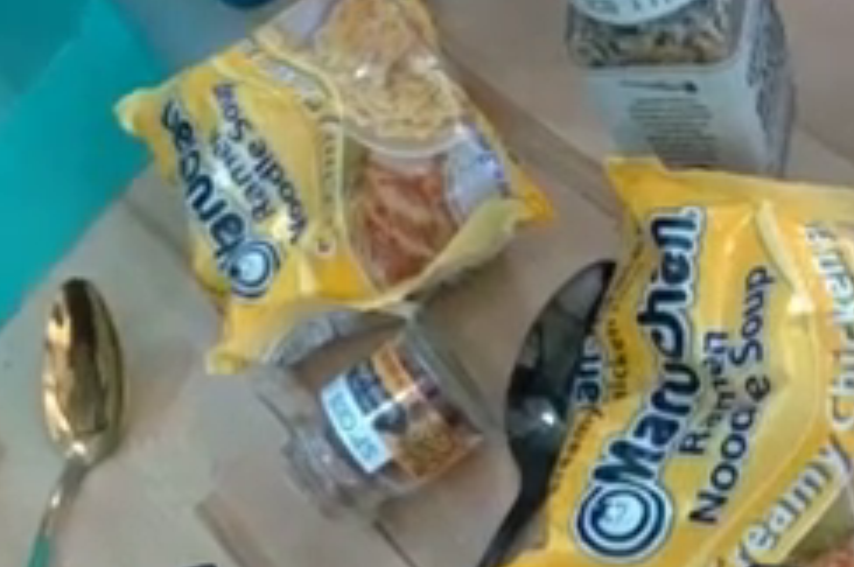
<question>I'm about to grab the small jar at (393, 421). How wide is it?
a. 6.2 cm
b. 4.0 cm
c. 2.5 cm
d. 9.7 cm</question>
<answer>b</answer>
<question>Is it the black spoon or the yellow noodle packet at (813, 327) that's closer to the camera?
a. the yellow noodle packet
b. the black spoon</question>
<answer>a</answer>
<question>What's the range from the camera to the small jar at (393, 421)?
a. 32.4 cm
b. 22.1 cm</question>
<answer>a</answer>
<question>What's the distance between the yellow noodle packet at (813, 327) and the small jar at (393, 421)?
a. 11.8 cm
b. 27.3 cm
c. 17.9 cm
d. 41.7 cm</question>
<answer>a</answer>
